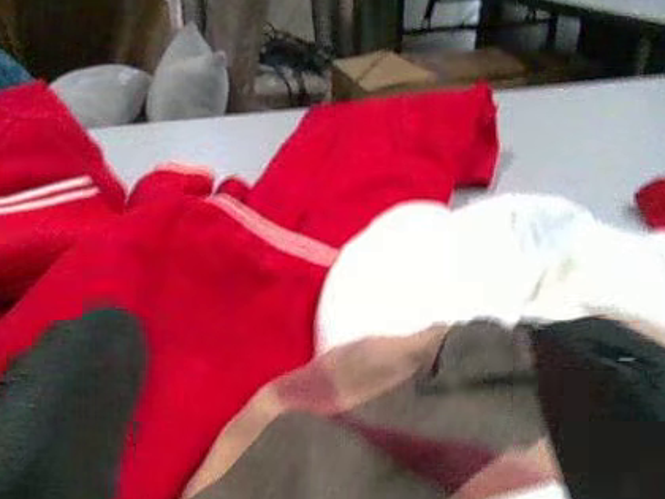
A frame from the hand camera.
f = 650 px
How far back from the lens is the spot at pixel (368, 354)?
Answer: 17.8cm
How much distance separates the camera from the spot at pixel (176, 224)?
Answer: 24.2cm
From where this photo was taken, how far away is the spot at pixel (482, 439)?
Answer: 14.5cm
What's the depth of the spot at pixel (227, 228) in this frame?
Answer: 25.8cm
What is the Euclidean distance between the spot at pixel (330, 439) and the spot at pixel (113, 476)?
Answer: 6.8cm
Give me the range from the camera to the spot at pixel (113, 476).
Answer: 8.5cm
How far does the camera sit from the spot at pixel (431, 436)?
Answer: 14.6cm
